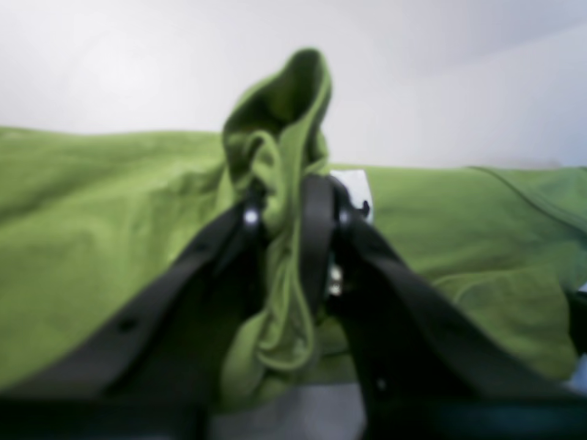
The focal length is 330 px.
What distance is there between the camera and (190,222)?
156 millimetres

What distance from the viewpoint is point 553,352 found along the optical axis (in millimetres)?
221

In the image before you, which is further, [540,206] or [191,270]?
[540,206]

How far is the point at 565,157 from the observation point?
0.251m

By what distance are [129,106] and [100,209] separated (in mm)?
58

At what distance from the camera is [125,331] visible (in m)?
0.061

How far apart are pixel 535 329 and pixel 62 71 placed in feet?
1.024

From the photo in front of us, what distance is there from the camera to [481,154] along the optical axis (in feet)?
0.758

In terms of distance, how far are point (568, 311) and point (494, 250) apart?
0.072 meters

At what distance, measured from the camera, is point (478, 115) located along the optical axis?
0.231m

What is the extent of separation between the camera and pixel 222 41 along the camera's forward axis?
0.601 ft

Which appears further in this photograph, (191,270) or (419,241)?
(419,241)

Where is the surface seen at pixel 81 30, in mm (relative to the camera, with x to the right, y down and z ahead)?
(-105, -93, 163)

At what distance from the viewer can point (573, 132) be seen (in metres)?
0.253

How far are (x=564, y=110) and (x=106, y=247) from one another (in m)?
0.320

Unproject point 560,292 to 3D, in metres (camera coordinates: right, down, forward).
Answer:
(0.177, 0.048, 0.219)

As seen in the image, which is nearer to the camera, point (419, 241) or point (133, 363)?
point (133, 363)

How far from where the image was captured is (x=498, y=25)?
0.767ft

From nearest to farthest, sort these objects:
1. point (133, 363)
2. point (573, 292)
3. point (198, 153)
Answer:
1. point (133, 363)
2. point (198, 153)
3. point (573, 292)

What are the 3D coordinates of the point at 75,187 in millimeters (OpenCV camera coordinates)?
(-98, -14, 148)

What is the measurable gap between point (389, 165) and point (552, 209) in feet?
0.363

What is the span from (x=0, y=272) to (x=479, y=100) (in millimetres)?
288

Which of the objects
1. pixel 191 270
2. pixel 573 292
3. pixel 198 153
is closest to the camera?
pixel 191 270
